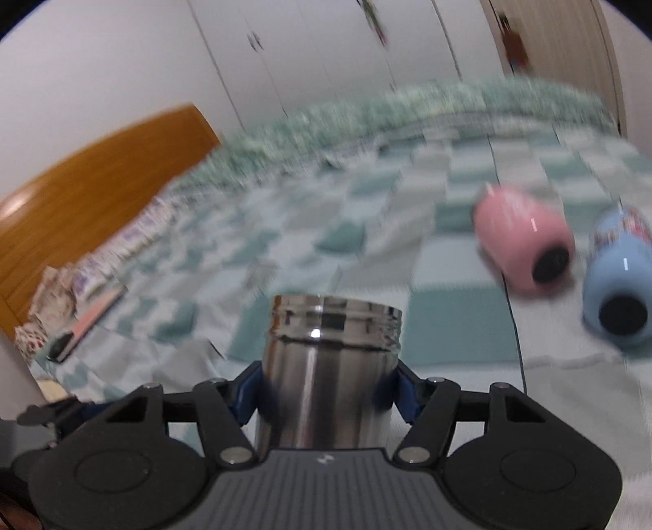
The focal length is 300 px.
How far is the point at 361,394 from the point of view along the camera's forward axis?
4.00 inches

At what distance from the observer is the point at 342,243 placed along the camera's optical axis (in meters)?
0.434

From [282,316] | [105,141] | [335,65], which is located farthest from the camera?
[335,65]

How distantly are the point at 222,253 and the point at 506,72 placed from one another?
6.452 feet

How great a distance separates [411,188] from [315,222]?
0.190m

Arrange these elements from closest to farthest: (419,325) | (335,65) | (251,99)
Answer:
(419,325) → (335,65) → (251,99)

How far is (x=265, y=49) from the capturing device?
5.475 ft

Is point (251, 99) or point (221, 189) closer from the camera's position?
point (221, 189)

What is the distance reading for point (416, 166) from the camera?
23.74 inches

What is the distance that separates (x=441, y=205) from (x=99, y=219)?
5.011 feet

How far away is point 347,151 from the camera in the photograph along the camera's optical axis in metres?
0.838

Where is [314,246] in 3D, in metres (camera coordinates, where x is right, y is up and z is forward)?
(-0.019, 0.074, 0.460)

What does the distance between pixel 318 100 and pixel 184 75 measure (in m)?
1.050

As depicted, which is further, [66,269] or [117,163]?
[117,163]

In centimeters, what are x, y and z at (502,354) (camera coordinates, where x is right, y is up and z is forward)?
(14.0, -4.7, 21.0)

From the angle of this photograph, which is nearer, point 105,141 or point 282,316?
point 282,316

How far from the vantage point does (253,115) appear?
2.107 metres

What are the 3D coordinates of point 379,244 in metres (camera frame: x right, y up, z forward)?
(0.071, 0.068, 0.399)

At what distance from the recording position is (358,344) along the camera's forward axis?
0.337 ft

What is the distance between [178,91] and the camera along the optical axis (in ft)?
5.289

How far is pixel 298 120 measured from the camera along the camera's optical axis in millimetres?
1063

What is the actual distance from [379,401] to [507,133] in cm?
80.7

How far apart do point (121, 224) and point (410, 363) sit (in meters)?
1.590
